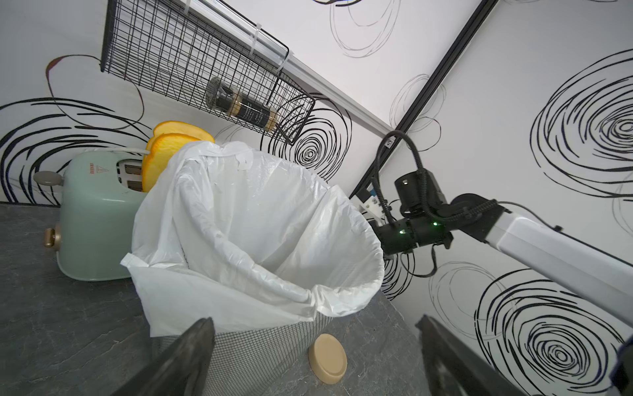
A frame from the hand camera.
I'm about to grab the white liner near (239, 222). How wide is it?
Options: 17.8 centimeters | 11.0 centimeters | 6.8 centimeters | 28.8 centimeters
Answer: 28.8 centimeters
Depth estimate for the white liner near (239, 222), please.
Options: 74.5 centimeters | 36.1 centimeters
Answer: 36.1 centimeters
